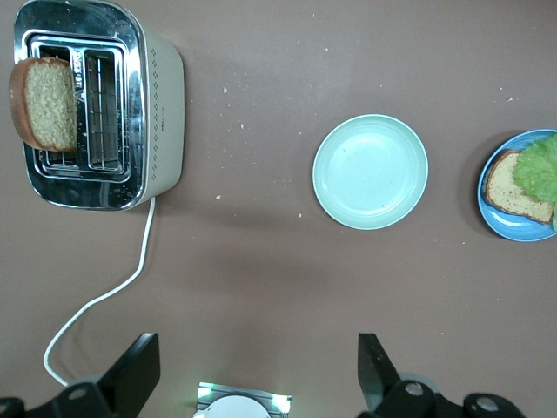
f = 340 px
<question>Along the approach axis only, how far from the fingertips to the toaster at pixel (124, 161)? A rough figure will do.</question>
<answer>~10 in</answer>
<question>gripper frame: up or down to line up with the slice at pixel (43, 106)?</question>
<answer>Up</answer>
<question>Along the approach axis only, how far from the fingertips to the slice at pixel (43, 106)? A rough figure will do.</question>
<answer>~9 in</answer>
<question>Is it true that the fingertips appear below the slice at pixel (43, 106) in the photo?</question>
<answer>Yes</answer>
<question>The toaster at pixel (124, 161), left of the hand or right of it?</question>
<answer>Left</answer>
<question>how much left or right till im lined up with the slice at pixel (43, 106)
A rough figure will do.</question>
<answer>Left by 10 in</answer>
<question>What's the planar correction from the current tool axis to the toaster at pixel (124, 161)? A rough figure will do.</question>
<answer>Left by 7 in; up by 4 in</answer>
